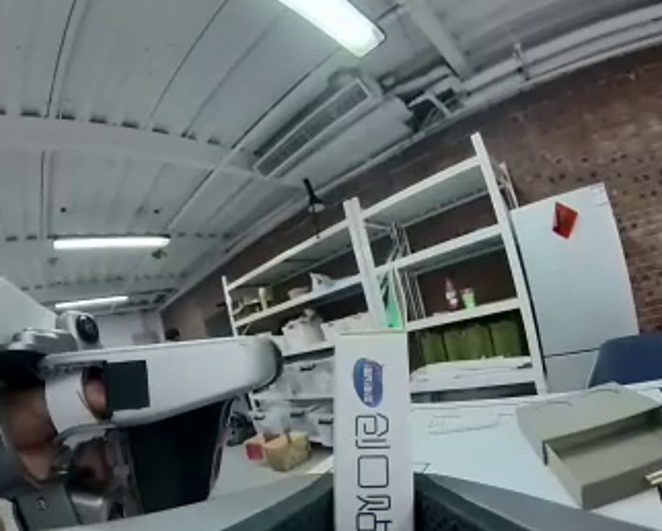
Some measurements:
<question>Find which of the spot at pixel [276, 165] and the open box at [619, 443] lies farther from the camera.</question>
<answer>The spot at pixel [276, 165].</answer>
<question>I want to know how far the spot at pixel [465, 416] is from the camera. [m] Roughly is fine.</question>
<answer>0.69 m.</answer>
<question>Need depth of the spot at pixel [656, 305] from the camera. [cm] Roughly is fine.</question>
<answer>136 cm.</answer>
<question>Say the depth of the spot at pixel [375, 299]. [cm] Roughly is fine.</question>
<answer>213 cm.</answer>
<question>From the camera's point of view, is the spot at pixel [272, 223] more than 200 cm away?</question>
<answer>Yep.</answer>
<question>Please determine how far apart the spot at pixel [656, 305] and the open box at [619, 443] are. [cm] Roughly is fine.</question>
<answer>191 cm.</answer>
